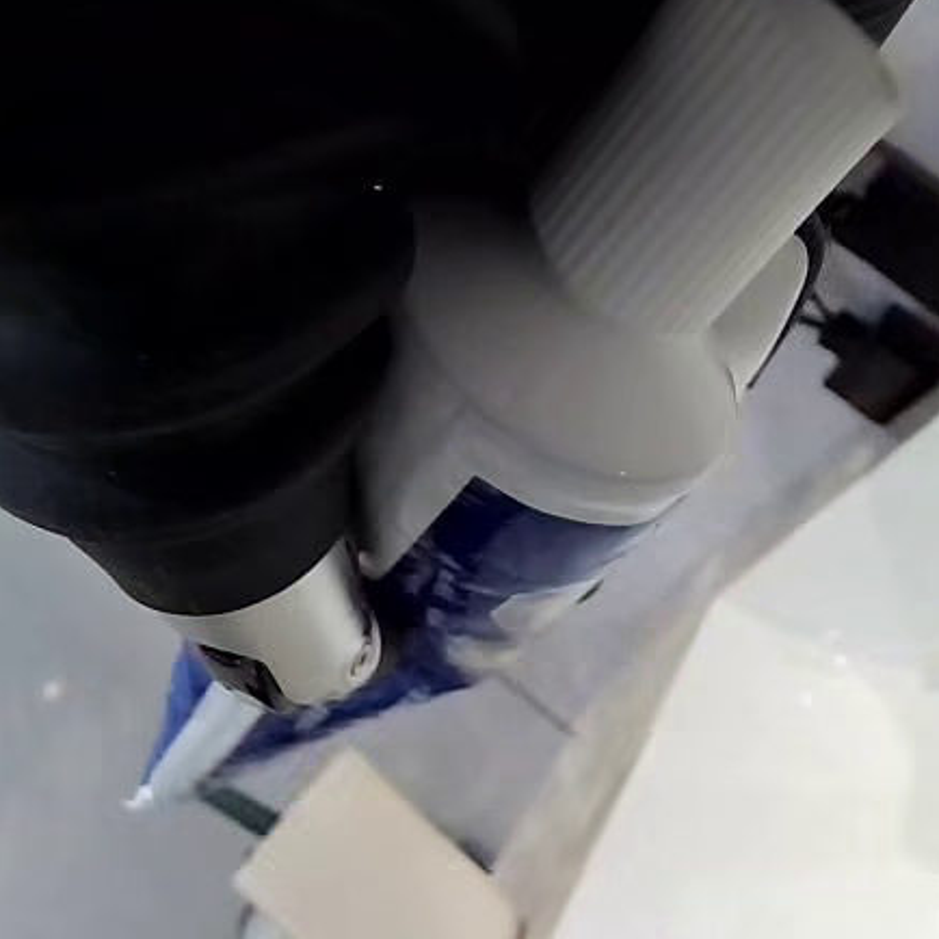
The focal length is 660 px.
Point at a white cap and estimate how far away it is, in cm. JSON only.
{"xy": [745, 104], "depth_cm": 5.4}
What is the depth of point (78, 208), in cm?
4.6
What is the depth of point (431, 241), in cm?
7.1
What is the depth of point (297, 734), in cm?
14.1
